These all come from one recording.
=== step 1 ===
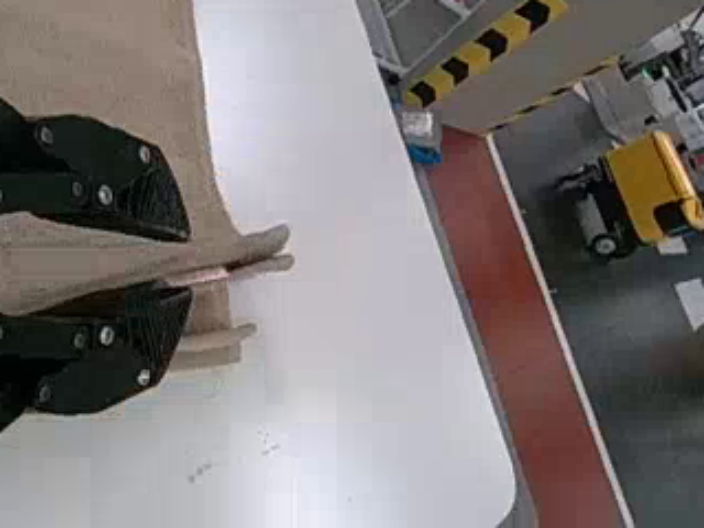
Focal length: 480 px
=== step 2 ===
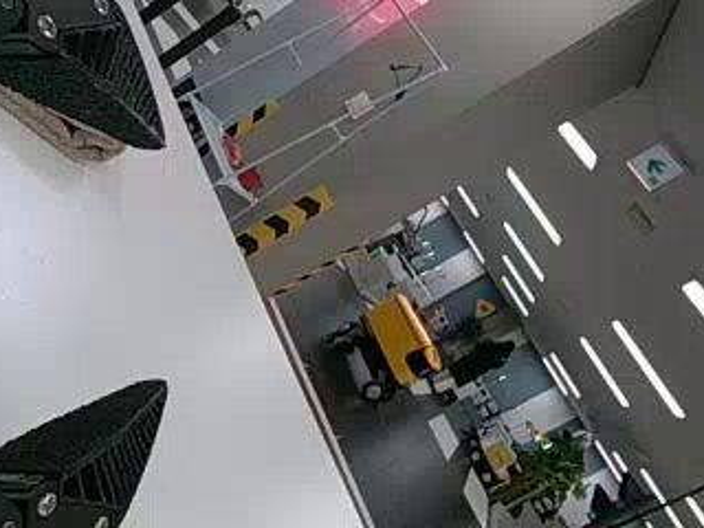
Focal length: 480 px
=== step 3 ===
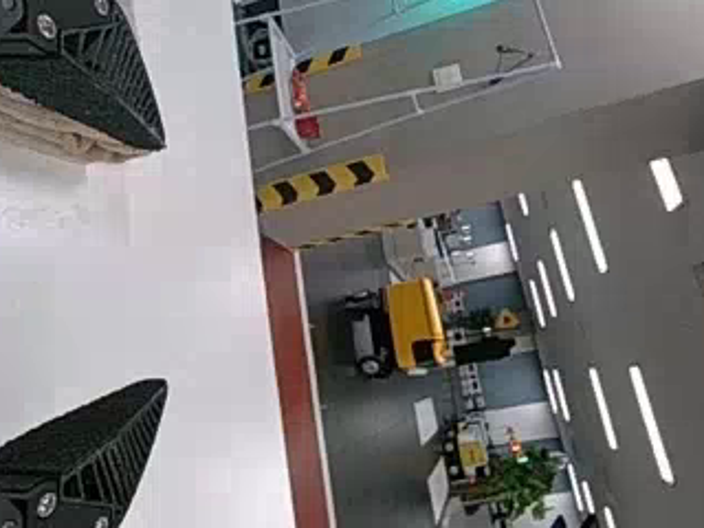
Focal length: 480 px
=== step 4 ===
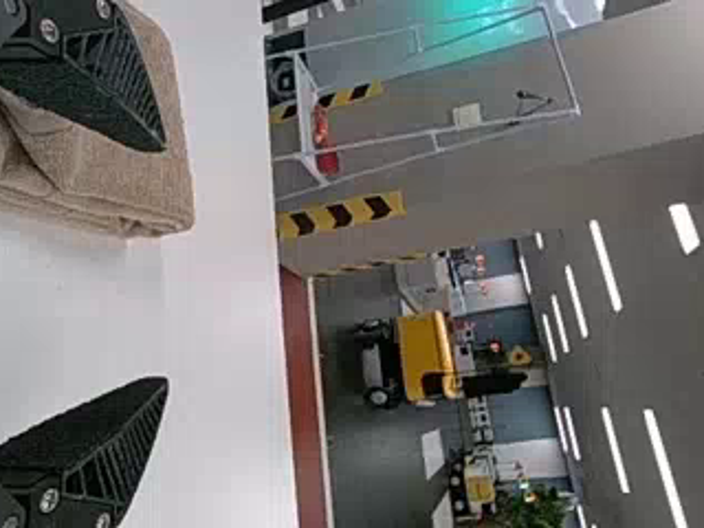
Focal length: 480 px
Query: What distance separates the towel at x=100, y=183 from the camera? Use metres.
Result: roughly 0.30 metres
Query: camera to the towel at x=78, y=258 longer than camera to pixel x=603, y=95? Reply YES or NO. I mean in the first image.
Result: NO
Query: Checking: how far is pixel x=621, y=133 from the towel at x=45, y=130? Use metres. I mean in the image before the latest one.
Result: roughly 2.45 metres
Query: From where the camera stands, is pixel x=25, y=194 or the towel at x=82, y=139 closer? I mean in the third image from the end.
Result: pixel x=25, y=194
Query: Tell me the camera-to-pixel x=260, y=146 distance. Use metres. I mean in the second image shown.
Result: roughly 2.59 metres
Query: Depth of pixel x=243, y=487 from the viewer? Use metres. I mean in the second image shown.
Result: roughly 0.46 metres
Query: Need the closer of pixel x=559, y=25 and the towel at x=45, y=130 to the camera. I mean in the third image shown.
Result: the towel at x=45, y=130
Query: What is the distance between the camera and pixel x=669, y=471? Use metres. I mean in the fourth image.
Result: roughly 5.08 metres
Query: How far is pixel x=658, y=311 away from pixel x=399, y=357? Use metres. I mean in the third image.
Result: roughly 2.62 metres
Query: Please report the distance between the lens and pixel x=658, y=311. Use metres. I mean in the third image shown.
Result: roughly 4.53 metres
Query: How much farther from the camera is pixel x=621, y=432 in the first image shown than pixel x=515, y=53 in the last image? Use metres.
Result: 0.71 metres
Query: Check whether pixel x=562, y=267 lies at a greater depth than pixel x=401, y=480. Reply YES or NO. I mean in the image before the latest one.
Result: YES
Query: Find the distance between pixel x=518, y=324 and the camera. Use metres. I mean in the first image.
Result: roughly 2.52 metres
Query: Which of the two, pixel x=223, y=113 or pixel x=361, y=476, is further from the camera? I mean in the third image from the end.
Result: pixel x=361, y=476
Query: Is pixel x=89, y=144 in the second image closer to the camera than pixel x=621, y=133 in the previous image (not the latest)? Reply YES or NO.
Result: YES
